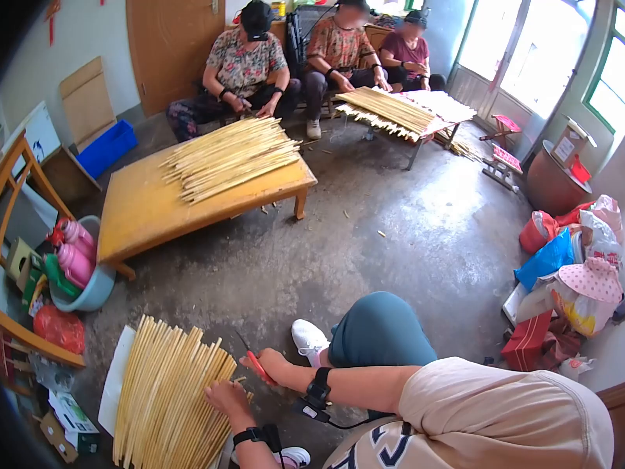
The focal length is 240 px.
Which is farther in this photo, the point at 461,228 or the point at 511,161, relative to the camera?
the point at 511,161

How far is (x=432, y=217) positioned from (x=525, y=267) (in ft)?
2.00

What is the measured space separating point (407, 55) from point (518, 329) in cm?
197.0

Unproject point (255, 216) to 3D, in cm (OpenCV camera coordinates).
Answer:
(-25.9, -7.9, 107.8)

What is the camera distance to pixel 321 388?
1.111 feet

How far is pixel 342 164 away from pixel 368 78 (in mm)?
767

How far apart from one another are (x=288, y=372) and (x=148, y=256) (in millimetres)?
895

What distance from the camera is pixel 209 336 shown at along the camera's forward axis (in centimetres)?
77.5

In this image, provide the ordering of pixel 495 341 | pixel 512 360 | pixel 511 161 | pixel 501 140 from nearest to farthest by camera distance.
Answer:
pixel 512 360, pixel 495 341, pixel 511 161, pixel 501 140

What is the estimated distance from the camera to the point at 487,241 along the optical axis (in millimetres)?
1065

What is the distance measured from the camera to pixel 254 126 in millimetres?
1079

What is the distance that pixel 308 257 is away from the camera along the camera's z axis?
0.98 meters

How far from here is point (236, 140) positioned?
100.8 cm

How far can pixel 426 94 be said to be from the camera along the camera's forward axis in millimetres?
1464

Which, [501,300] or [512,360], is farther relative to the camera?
[501,300]

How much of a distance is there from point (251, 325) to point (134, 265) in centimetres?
62.7

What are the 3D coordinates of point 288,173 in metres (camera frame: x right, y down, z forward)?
(-0.094, -0.229, 0.888)

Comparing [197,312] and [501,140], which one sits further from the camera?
[501,140]

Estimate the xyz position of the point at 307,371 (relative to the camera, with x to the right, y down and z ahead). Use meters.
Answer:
(-0.013, 0.244, 0.379)

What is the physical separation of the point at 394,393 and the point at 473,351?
73.6 centimetres

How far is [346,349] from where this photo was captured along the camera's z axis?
1.417 feet

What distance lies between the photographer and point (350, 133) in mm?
1526

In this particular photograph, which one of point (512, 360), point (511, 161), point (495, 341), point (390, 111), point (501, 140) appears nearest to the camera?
point (512, 360)
